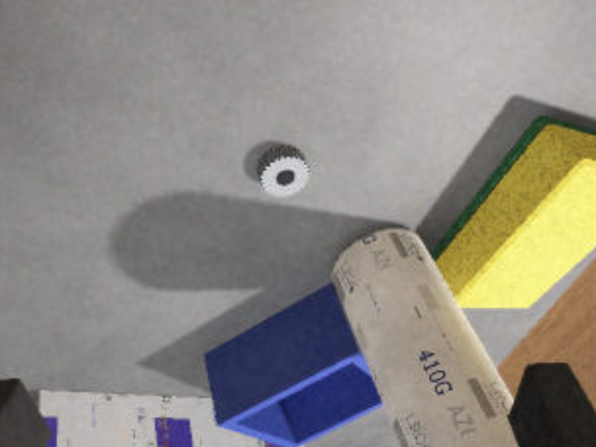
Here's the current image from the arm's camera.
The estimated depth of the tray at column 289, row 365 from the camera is 0.26 m.
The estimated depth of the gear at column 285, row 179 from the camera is 0.20 m.
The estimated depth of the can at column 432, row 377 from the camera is 0.19 m.
